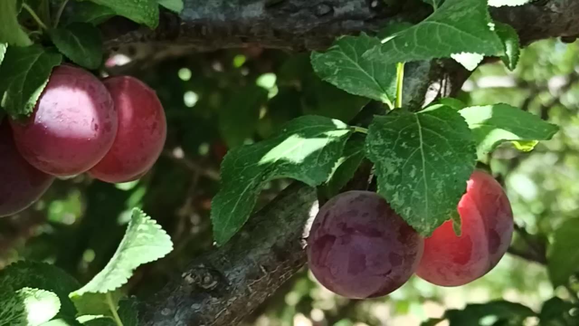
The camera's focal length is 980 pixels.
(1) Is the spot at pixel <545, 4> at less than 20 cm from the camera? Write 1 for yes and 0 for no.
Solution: 0
